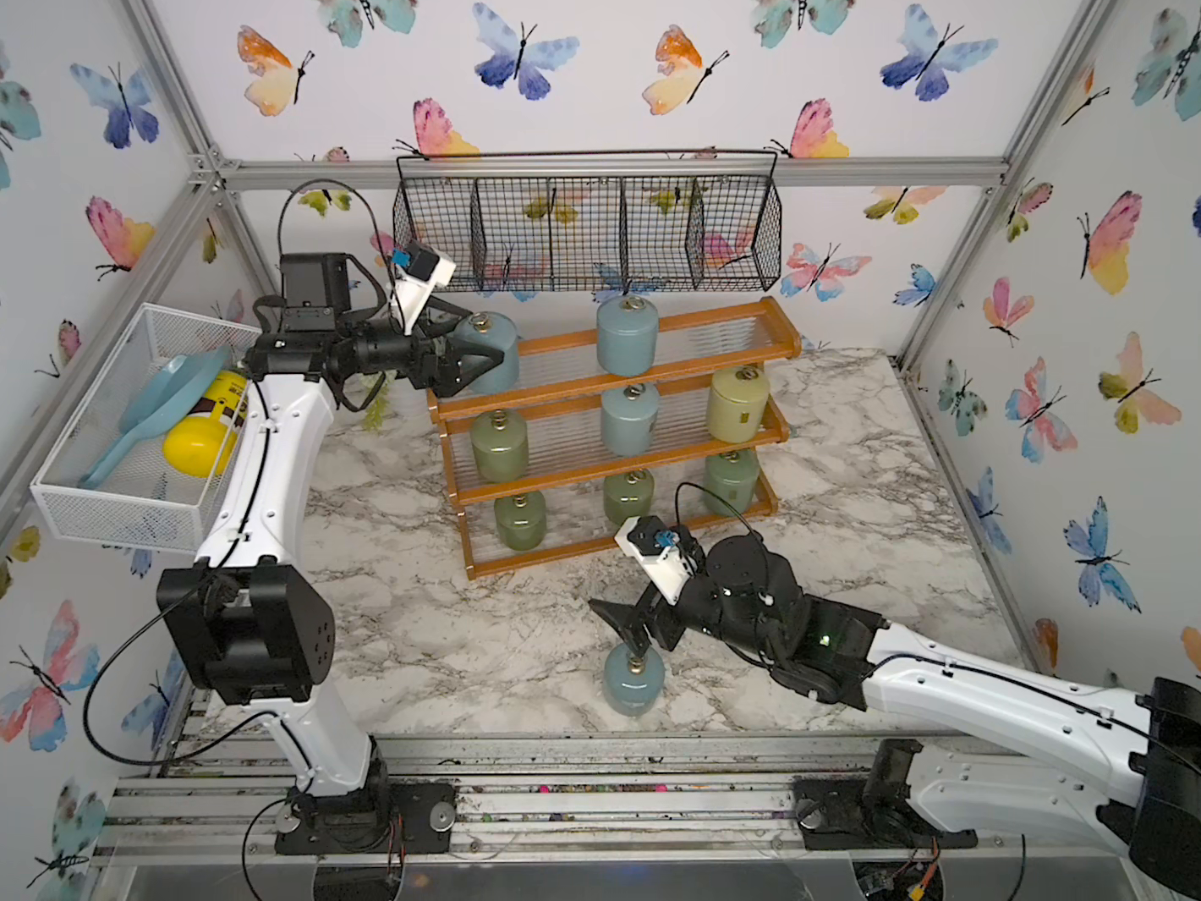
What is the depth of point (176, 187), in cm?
90.9
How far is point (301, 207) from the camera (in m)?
1.015
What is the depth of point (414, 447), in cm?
111.0
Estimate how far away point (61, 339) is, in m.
0.719
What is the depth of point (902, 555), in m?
0.981
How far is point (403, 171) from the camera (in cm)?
94.0
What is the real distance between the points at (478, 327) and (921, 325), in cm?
88.0
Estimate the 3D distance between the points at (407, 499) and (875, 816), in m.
0.754
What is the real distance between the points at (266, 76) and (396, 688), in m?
0.845
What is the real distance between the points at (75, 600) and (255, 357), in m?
0.410
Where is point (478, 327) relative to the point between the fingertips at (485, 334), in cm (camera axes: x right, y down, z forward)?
-0.7, -0.7, -0.5
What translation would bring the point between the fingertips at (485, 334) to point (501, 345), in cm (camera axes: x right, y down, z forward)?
2.0, 1.4, -0.8
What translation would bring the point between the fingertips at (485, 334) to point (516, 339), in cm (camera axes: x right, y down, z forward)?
3.7, 0.6, -0.3
